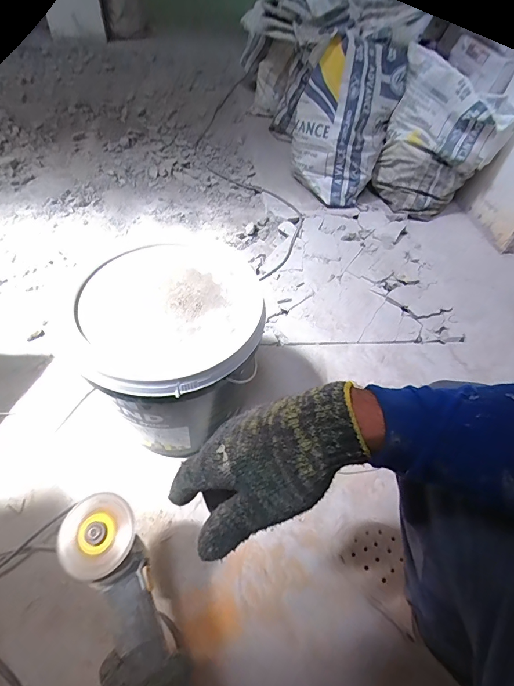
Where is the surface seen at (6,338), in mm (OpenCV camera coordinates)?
(-629, -12, 951)

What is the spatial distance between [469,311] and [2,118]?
1982 millimetres

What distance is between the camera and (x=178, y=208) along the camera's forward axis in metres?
1.334

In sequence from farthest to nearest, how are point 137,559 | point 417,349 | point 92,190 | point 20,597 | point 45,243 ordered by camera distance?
point 92,190
point 45,243
point 417,349
point 20,597
point 137,559

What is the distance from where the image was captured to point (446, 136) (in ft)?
3.904

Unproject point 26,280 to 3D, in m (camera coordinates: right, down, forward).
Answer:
(-0.657, -0.178, 1.079)

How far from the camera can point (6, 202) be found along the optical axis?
1285 mm

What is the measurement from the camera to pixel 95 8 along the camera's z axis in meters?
2.108

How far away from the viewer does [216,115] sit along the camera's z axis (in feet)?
5.730

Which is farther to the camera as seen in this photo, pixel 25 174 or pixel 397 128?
pixel 25 174

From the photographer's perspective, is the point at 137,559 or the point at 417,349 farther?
the point at 417,349

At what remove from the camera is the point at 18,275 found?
1.088 m

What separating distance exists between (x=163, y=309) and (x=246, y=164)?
1200 millimetres

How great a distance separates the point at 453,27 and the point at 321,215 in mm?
693

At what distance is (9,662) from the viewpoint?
0.557m

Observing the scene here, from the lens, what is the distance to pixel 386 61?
1.164 meters

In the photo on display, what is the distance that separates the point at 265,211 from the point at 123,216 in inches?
19.25

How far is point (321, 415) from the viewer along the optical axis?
256mm

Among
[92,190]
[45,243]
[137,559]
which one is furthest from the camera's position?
[92,190]

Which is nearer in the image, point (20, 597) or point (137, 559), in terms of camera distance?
point (137, 559)

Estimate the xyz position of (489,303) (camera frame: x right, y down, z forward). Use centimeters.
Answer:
(68.8, -11.6, 112.2)

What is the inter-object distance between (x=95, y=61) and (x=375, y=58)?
1.827 metres

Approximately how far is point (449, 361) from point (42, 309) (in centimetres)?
109.2
